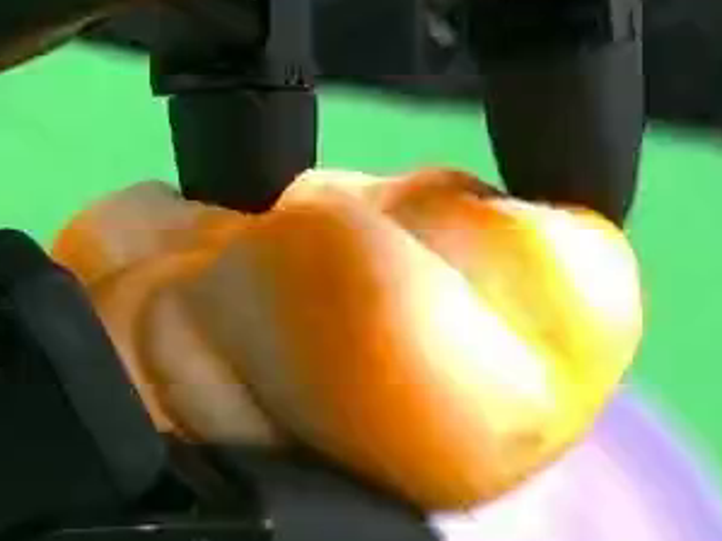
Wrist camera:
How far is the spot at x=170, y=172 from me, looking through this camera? About 36.4 centimeters.
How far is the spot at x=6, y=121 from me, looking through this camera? About 37.7 centimeters.
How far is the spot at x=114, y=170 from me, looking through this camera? About 35.6 centimeters.
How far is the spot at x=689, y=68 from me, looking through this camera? About 81.9 centimeters.
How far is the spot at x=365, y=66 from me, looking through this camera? About 82.3 centimeters.
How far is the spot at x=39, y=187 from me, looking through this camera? About 33.9 centimeters.
